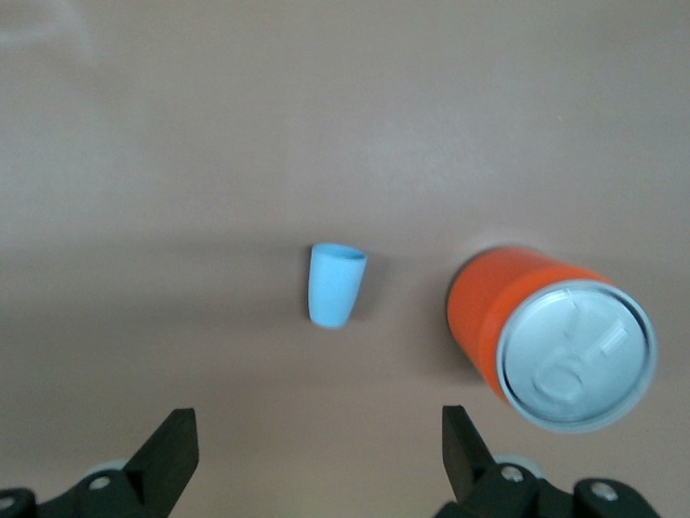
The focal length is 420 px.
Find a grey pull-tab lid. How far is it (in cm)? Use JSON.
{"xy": [576, 358], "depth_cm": 43.4}
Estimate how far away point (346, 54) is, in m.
0.58
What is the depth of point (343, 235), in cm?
62.4
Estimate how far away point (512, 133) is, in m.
0.59
